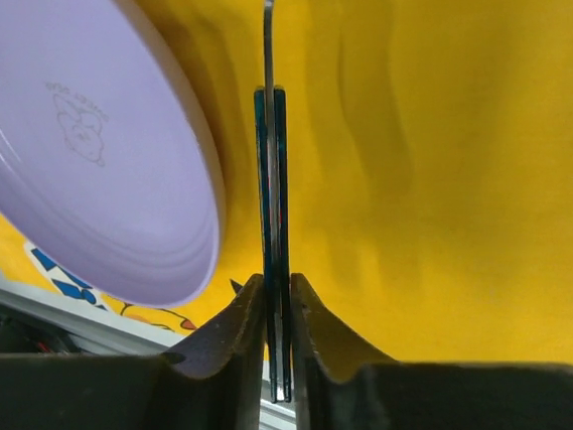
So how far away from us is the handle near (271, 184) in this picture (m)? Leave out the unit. 0.119
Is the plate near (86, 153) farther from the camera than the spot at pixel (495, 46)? yes
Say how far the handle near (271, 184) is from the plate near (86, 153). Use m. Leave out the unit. 0.138
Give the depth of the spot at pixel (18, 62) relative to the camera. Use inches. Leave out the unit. 7.5
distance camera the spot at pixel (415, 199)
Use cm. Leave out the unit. 13.7
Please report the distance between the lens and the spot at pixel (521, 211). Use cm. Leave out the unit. 12.2
